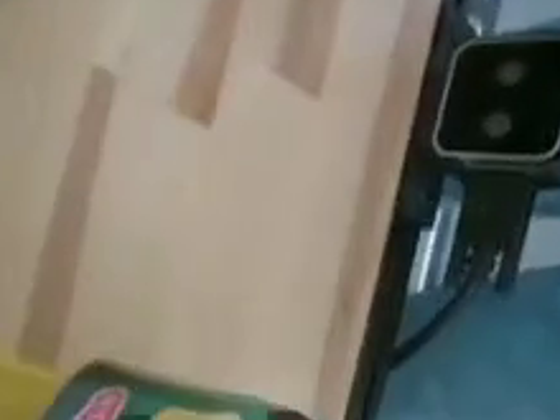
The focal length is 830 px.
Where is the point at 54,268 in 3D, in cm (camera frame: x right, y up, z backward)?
(-5.5, -1.4, -19.5)

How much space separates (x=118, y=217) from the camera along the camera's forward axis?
210mm

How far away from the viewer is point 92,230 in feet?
0.670

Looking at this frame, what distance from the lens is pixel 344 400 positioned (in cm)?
29.5

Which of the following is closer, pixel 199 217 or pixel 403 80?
pixel 199 217

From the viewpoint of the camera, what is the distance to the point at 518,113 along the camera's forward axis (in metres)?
0.296

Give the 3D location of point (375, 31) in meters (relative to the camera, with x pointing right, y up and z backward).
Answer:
(0.031, 0.060, -0.298)

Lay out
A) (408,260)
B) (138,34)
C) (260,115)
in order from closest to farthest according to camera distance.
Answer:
(138,34) → (260,115) → (408,260)

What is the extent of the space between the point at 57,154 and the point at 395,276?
15.5cm

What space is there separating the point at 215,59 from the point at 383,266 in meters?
0.111

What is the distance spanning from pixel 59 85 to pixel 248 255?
0.083m

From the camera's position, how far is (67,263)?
198 millimetres

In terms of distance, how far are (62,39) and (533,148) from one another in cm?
16.4

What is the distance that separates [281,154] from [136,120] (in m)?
0.060

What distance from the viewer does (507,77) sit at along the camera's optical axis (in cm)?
30.2

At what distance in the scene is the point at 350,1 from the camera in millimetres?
286

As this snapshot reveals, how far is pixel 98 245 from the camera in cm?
20.5

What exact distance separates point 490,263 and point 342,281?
52 millimetres

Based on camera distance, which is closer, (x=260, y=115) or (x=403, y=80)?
(x=260, y=115)

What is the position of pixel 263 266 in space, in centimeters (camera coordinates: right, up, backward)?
(-0.6, -1.7, -25.7)

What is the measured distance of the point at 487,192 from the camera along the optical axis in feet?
0.986

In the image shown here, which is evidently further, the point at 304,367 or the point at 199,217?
the point at 304,367

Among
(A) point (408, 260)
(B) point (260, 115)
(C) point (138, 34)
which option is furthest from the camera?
(A) point (408, 260)
